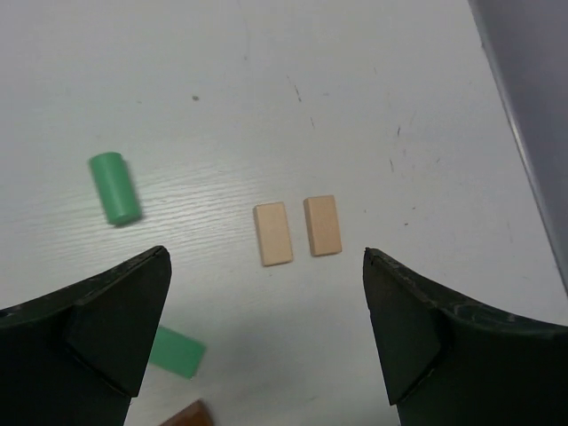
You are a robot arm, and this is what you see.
Q1. Does the brown block near (x=196, y=412) come after or before the image centre in a right-to-left scan?
A1. After

Q2. Which side edge of the image does the pale tan block near (x=271, y=221) manage to be nearer to than the mint green block near (x=176, y=352), left or right?
A2. Right

Q3. The gripper is over the mint green block near (x=176, y=352) and must go to the pale tan block near (x=271, y=221). Which way across the image should it move, left or right?
A3. Right

Q4. A scanner reads this picture one horizontal line at a time, beginning with the top line. Which of the brown block near (x=196, y=412) or the pale tan block near (x=271, y=221) does it reach first?
A4. The pale tan block

